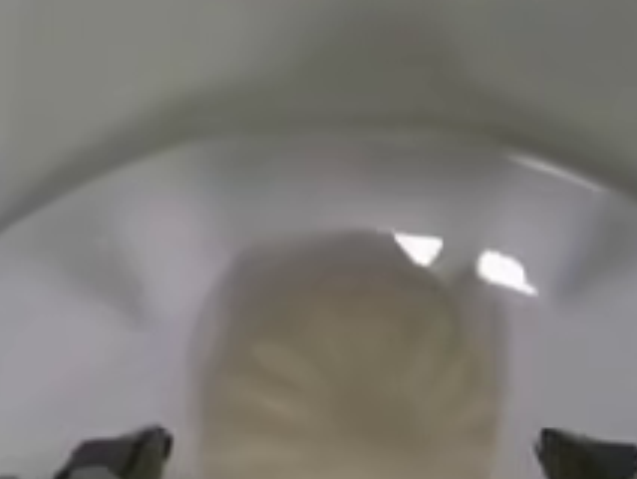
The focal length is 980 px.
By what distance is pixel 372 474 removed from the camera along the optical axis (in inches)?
10.49

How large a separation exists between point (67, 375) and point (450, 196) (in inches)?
4.47

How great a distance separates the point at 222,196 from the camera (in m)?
0.261

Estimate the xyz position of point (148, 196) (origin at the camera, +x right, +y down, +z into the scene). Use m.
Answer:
(-0.045, -0.012, 0.260)

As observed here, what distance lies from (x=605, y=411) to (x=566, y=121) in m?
0.082

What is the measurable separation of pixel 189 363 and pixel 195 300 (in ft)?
0.055

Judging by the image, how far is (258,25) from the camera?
0.272 metres

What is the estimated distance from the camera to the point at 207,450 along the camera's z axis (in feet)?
0.861

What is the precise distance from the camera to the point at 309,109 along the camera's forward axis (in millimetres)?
272

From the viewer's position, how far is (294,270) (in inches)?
10.42

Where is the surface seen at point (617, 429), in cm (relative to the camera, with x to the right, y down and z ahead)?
(8.3, 5.3, 27.5)

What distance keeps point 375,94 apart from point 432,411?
0.089m

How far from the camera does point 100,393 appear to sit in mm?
260

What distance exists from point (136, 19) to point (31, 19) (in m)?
0.029

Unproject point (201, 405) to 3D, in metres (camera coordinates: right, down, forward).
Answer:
(-0.031, 0.044, 0.263)

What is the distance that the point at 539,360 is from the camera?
273 millimetres

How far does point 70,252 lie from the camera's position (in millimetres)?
258
